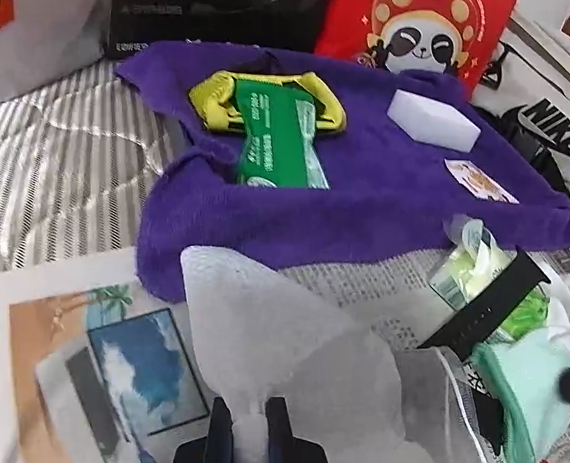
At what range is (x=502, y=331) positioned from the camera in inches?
7.14

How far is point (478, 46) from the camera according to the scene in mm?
415

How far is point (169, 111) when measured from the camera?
0.653 ft

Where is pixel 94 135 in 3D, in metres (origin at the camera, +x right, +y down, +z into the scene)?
(-0.124, -0.069, 0.235)

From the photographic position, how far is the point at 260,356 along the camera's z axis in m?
0.111

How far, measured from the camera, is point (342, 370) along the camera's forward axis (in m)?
0.123

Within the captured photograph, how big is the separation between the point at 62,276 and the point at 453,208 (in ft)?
0.680

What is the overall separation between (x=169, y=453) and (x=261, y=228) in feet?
0.320

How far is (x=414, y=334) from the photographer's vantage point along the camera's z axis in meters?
0.180

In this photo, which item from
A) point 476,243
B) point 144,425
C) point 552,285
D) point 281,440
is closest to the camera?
point 281,440

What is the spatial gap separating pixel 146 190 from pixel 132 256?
51 mm

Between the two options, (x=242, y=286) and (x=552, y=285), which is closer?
(x=242, y=286)

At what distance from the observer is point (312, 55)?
1.118 feet

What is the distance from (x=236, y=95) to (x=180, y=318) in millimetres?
162

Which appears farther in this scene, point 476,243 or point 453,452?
point 476,243

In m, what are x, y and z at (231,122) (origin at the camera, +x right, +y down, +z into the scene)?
(-0.032, -0.070, 0.240)

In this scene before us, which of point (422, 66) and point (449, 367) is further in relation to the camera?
point (422, 66)

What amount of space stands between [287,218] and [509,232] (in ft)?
0.607

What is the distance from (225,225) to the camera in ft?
0.519

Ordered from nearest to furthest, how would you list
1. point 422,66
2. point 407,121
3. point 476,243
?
point 476,243 → point 407,121 → point 422,66

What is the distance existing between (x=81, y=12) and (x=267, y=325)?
0.314m

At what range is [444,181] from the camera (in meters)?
0.302

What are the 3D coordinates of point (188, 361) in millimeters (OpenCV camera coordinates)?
(-36, 49, 139)
